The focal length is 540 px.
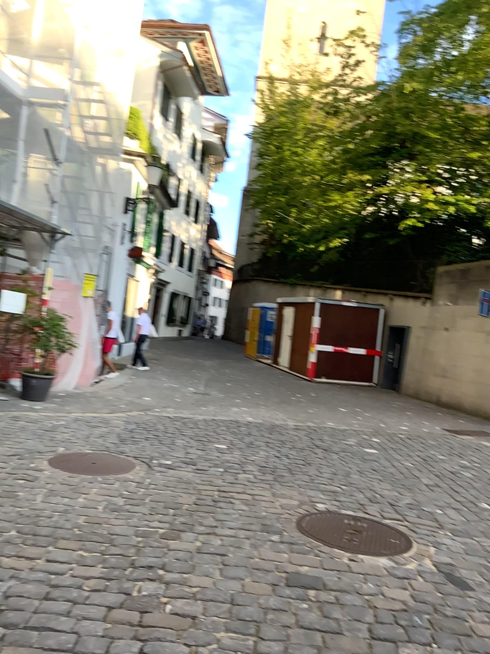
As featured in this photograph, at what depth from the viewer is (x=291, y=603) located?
2588mm

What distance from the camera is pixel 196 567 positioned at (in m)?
2.86

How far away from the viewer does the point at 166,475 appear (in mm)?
4410

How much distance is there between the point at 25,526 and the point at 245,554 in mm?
1289

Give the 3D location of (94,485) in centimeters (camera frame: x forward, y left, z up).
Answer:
(399, 110, -121)

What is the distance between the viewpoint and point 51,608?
236 centimetres

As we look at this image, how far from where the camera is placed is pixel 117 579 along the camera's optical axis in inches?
104

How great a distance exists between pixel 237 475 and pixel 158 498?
3.12 ft

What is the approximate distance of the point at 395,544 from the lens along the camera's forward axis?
11.2 ft

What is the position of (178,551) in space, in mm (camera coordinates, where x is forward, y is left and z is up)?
(3025, 363, -1287)

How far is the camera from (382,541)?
135 inches

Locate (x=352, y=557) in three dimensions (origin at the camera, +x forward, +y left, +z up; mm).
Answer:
(3217, -639, -1399)

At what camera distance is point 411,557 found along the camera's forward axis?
3305 millimetres

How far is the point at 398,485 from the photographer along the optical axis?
4.86 meters
